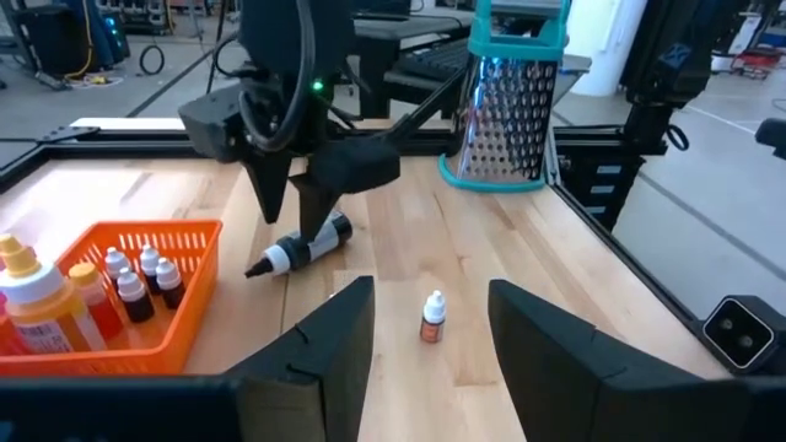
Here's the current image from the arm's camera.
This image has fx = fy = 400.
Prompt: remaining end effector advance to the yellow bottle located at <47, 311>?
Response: 111 millimeters

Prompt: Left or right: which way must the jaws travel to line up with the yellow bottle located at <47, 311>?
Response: Left

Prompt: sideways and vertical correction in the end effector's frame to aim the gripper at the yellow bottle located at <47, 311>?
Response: 224 millimeters left, 76 millimeters down

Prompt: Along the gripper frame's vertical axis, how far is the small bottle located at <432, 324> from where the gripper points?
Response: 131 millimeters down

